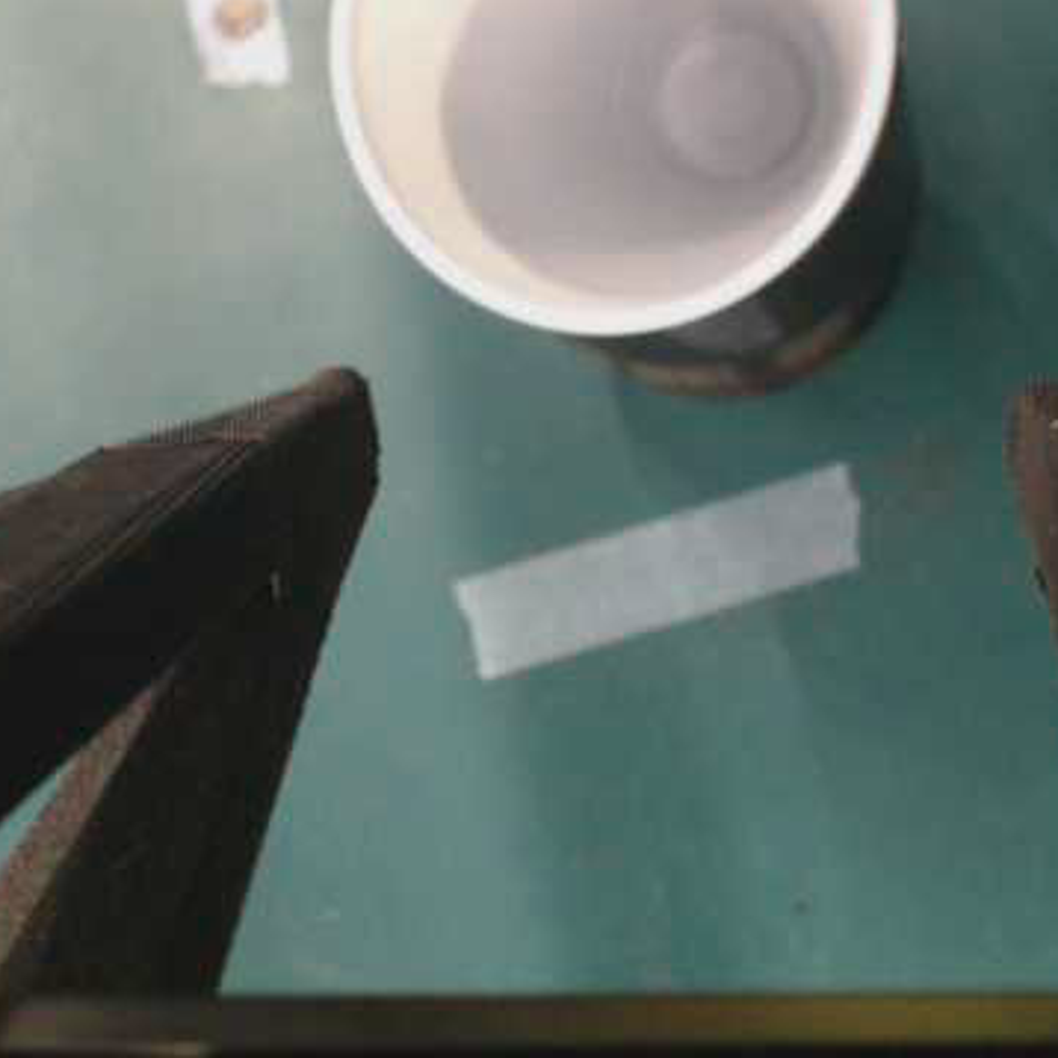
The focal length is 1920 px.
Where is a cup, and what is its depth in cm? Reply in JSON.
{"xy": [616, 42], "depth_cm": 32.4}
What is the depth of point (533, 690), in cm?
32.9
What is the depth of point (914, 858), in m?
0.310
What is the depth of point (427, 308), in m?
0.351
